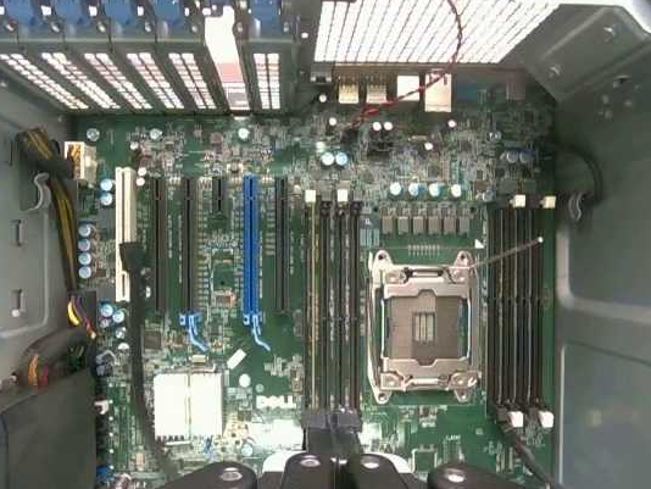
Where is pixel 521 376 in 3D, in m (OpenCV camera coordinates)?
(0.132, 0.089, 0.327)

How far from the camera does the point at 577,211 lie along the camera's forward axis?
0.32 m

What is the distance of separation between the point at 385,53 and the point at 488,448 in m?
0.27

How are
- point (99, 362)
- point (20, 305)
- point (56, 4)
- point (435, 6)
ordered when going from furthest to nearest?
point (99, 362)
point (20, 305)
point (435, 6)
point (56, 4)

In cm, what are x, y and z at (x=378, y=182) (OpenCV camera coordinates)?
(3.5, -4.2, 32.9)

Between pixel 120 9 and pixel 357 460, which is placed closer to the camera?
pixel 357 460

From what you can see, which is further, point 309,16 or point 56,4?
point 309,16

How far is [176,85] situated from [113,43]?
0.182ft

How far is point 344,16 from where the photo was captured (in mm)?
237

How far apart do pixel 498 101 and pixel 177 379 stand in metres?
0.28

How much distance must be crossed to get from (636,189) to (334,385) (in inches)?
8.29

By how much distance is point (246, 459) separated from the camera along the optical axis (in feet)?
1.03

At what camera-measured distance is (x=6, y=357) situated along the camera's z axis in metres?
0.24

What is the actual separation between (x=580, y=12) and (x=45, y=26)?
0.790ft

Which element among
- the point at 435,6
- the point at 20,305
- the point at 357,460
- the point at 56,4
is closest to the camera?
the point at 357,460

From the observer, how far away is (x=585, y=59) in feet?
0.82

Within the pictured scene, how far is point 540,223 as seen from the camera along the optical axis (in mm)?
333

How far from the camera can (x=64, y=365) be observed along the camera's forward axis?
267 millimetres

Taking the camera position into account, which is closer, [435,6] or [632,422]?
[435,6]

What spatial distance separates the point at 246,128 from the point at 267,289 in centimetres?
10.9

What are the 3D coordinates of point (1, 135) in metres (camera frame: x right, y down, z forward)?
(-0.166, -0.056, 0.238)

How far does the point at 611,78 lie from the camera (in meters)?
0.25

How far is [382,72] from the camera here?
0.30 m
